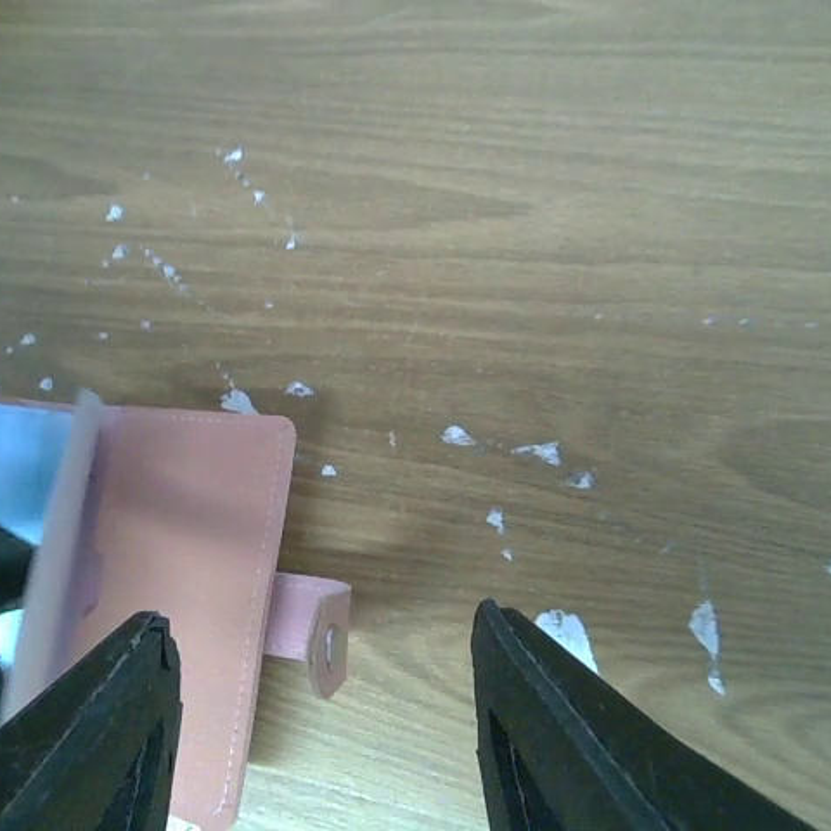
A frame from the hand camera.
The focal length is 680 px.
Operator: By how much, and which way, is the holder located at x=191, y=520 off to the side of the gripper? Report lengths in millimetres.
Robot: left by 29
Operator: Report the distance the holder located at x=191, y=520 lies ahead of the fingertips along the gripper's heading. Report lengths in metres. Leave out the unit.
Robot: 0.053
